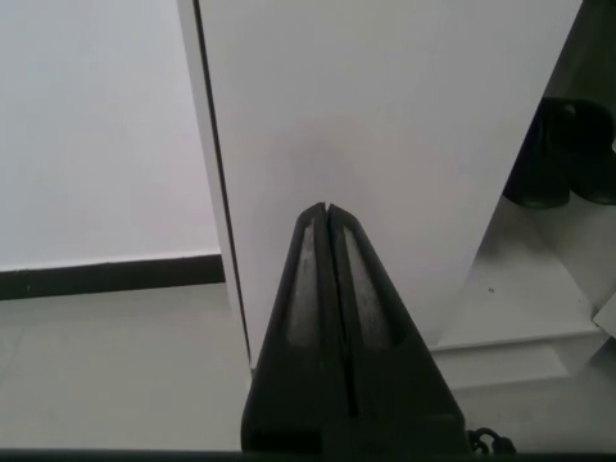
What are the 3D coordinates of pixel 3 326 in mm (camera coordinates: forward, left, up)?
(616, 463, -145)

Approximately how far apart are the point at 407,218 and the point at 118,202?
1.350 ft

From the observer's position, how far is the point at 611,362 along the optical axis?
600 millimetres

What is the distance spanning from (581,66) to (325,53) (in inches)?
17.45

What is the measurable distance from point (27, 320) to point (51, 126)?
0.324 meters

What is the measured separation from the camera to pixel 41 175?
52.0 cm

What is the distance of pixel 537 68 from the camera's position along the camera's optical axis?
25.1cm

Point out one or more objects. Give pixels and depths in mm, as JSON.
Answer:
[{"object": "closed door", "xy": [370, 116], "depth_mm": 253}, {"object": "black slippers", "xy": [570, 161], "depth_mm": 406}]

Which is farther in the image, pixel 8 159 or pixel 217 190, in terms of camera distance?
pixel 8 159

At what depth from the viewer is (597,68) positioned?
49.3 cm

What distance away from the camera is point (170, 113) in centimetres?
48.6

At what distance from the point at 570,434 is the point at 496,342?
18.1 centimetres

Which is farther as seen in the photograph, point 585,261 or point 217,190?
point 585,261

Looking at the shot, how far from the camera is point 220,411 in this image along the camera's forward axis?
0.536 metres

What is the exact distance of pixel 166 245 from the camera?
0.620 metres

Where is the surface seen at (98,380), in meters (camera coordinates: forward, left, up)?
(0.561, 0.288, -0.205)

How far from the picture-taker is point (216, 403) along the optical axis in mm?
543

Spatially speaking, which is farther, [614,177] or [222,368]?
[222,368]
